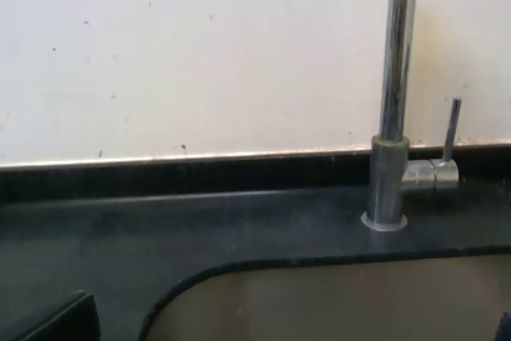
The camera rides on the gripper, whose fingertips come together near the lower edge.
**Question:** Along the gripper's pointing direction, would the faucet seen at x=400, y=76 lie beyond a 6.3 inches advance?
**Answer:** Yes

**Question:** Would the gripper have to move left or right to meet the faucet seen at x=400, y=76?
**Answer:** From what I can see, right.

